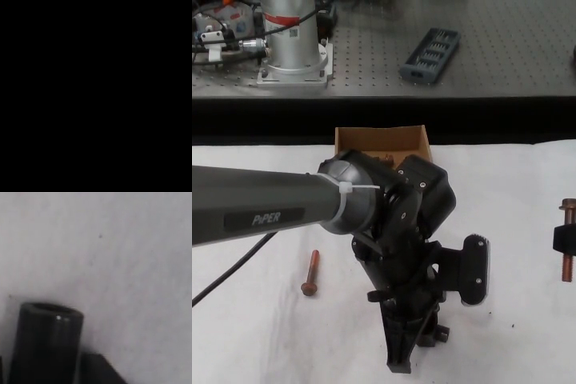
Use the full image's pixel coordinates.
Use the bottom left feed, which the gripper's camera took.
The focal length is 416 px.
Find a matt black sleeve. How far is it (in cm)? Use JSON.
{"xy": [45, 368], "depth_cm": 10.6}
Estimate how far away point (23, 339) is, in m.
0.109
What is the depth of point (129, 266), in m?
0.125
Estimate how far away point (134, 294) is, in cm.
12.5
